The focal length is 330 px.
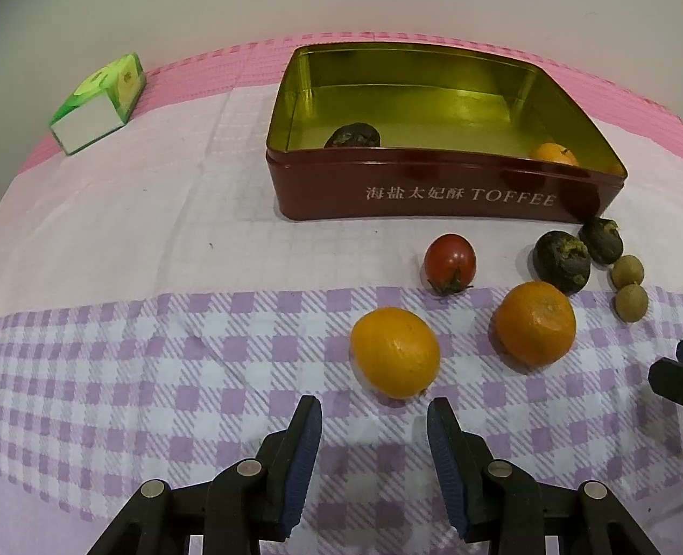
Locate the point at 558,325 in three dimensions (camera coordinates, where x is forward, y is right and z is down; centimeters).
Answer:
(12.7, 9.8, 2.0)

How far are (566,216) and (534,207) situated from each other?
1.24 inches

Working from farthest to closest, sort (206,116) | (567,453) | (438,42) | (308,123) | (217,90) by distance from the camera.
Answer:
(438,42), (217,90), (206,116), (308,123), (567,453)

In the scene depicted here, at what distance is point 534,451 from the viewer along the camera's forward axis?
0.124 metres

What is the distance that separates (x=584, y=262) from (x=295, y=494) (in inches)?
7.23

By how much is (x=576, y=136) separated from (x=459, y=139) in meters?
0.104

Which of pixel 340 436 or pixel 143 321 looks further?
pixel 143 321

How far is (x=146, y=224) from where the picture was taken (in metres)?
0.210

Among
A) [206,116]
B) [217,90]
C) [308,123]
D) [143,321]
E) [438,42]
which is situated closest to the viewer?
[143,321]

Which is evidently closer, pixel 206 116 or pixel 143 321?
pixel 143 321

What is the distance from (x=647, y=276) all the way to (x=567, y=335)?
13.4cm

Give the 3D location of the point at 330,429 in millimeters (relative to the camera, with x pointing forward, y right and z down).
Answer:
(138, -6, 68)

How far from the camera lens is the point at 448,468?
0.079m

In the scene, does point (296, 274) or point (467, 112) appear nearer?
point (296, 274)

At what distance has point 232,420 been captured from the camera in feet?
0.462

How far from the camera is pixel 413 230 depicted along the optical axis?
0.192 metres

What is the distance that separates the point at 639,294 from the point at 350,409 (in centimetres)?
18.4

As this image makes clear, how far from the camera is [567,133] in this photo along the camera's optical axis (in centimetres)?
22.2

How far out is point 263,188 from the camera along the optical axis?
0.217m

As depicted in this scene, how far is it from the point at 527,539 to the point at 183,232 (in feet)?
0.750

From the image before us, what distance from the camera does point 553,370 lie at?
144 mm

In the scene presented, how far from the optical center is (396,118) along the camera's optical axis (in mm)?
256

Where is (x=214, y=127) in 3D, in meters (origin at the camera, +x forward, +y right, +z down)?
(0.266, -0.117, -0.138)
